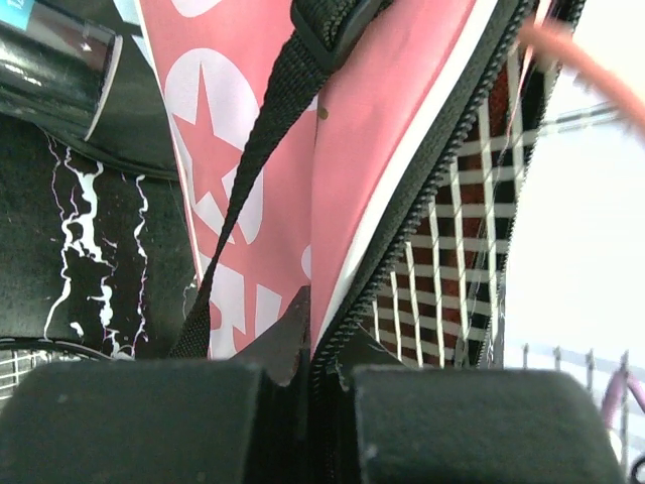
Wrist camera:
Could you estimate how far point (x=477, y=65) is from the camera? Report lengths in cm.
6.8 cm
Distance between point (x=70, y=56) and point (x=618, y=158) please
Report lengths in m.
0.821 m
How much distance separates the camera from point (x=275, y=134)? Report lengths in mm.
103 mm
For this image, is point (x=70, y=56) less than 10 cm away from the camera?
No
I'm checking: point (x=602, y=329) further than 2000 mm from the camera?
No
